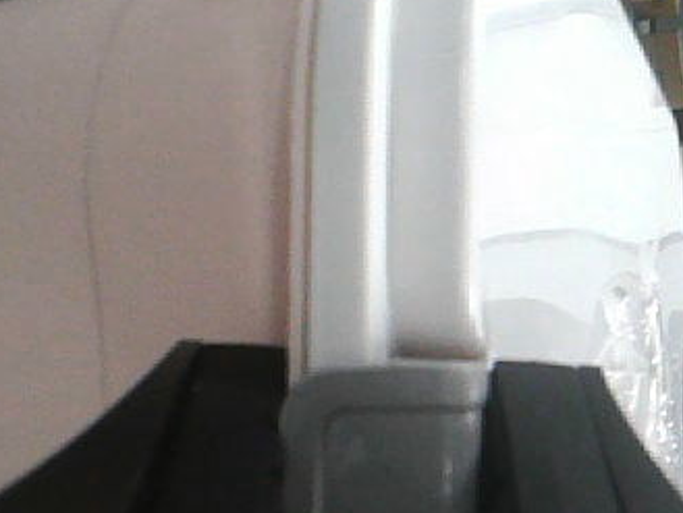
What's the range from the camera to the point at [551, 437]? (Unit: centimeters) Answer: 9.5cm
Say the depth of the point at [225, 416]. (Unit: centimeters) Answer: 9.9cm
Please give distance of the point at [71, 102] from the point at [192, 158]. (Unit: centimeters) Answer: 2.8cm
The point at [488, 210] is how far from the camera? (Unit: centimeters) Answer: 13.8cm
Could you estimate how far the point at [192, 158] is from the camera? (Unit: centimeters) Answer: 14.1cm
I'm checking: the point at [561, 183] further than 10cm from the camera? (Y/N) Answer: Y
